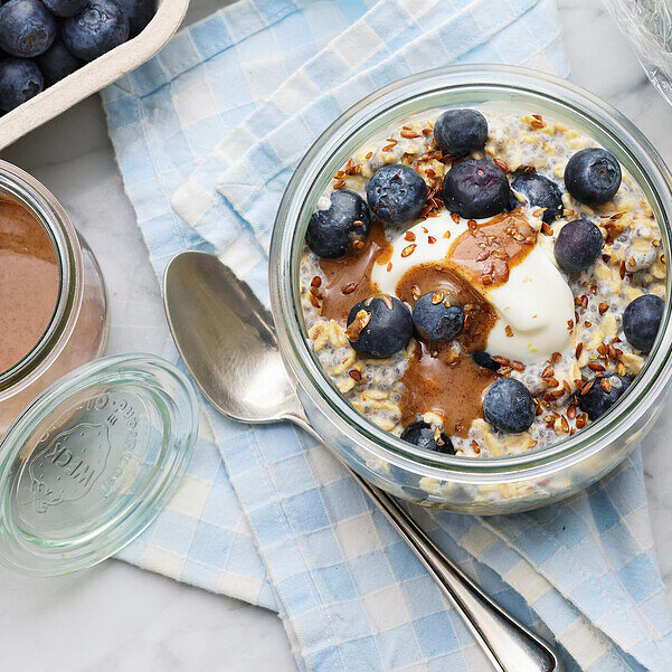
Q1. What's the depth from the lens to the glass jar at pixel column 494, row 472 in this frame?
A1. It's about 405mm away.

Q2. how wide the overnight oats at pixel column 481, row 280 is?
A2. Around 95mm across.

